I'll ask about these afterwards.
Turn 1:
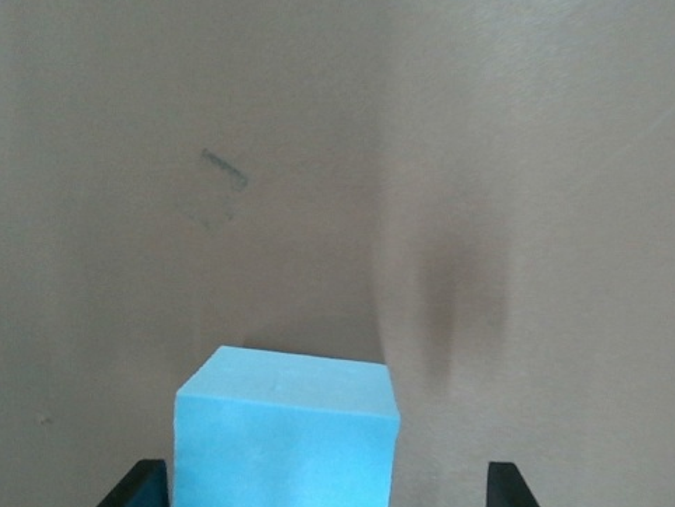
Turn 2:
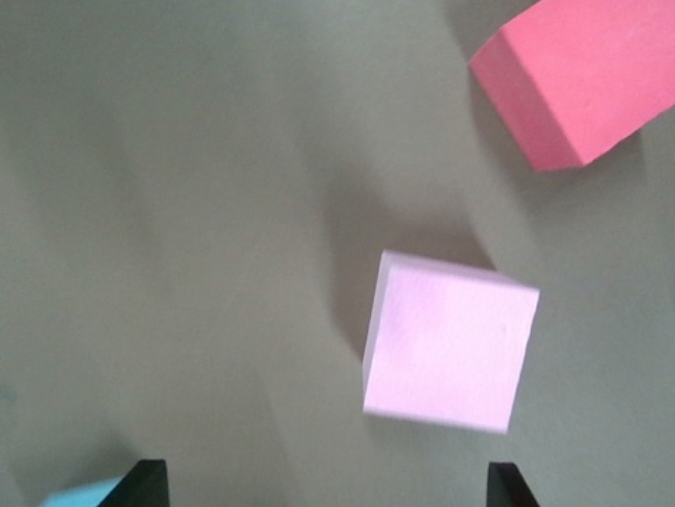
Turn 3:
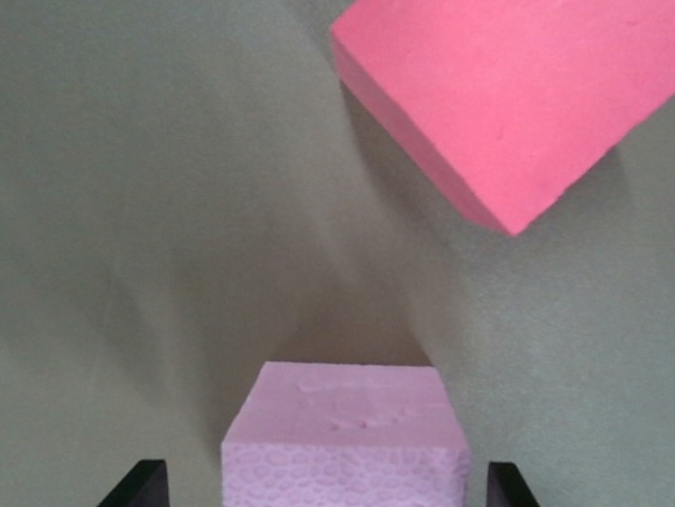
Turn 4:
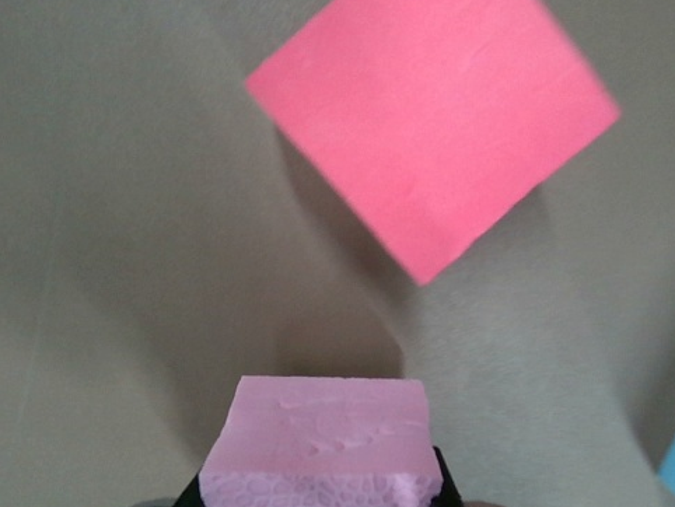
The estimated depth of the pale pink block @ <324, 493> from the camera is 5.1 inches.
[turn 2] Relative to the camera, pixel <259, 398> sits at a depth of 11.0 inches.
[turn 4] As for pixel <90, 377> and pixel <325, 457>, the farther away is pixel <90, 377>.
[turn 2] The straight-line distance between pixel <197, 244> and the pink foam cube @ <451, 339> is 5.3 inches.
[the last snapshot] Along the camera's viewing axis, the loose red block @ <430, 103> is 4.7 inches out.
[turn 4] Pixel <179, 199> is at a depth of 7.1 inches.
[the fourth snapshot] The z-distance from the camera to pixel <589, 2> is 6.8 inches.
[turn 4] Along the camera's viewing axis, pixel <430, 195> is 4.8 inches out.
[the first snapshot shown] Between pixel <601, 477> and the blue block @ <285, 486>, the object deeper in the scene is pixel <601, 477>.
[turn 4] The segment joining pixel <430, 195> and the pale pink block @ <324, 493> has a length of 3.0 inches.
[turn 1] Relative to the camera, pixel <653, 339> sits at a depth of 7.4 inches.
